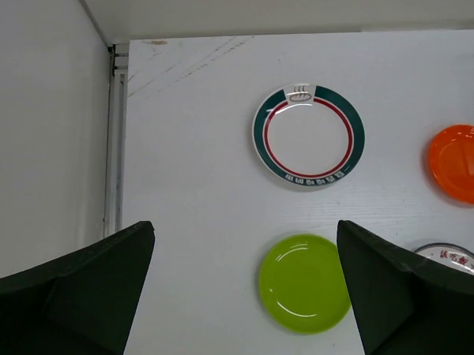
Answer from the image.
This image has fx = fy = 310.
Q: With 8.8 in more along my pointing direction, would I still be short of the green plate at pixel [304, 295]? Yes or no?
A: No
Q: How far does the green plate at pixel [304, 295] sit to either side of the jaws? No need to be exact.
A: Right by 8 cm
